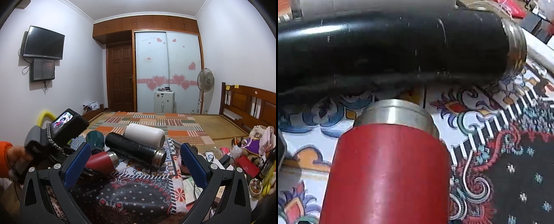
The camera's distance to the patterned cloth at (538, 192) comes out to 6.3 in.
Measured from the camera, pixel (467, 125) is 7.5 in away.
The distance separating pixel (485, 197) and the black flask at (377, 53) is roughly 4.5 in.
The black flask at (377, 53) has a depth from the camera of 6.2 in.
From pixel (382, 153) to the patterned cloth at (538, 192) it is 4.9 in.
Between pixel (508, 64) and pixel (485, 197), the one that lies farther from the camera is pixel (508, 64).
